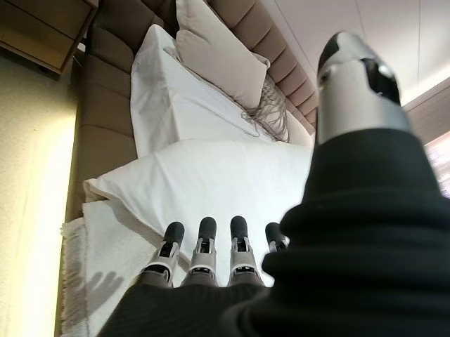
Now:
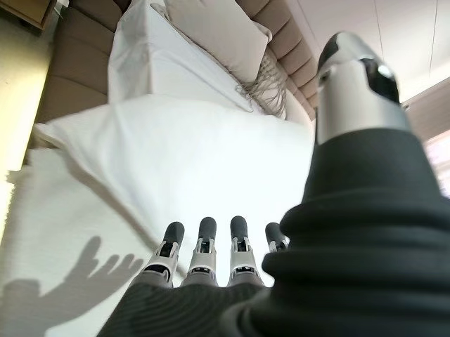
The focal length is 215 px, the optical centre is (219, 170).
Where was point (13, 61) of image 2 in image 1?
[38, 108]
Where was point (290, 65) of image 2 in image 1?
[288, 88]
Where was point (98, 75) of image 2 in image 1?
[122, 118]
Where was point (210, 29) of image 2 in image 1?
[217, 65]
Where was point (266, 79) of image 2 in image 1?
[268, 104]
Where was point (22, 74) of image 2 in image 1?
[48, 119]
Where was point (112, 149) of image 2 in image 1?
[159, 199]
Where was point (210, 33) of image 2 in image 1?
[217, 68]
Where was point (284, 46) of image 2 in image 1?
[281, 72]
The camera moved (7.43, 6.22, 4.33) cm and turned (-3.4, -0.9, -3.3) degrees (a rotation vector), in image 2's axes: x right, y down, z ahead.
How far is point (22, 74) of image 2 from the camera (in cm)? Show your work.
In image 1: (48, 119)
Lens distortion: small
Corrected for the turn = (48, 119) rotated by (3.4, 0.9, 3.3) degrees = (54, 96)
Shift in x = 54 - 22 = 32 px
Pixels from centre = 54 - 219 = -165 px
Depth = (focal length * move right - pixels from centre * move ahead) / shift = (215 * 7.43 - (-165) * 4.33) / 32 = (1597.45 - (-714.45)) / 32 = 2311.9 / 32 = 72.2 cm
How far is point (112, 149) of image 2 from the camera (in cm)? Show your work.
In image 1: (159, 199)
Lens distortion: small
Corrected for the turn = (159, 199) rotated by (3.4, 0.9, 3.3) degrees = (162, 183)
Shift in x = 162 - 112 = 50 px
Pixels from centre = 162 - 219 = -57 px
Depth = (focal length * move right - pixels from centre * move ahead) / shift = (215 * 7.43 - (-57) * 4.33) / 50 = (1597.45 - (-246.81)) / 50 = 1844.26 / 50 = 36.9 cm
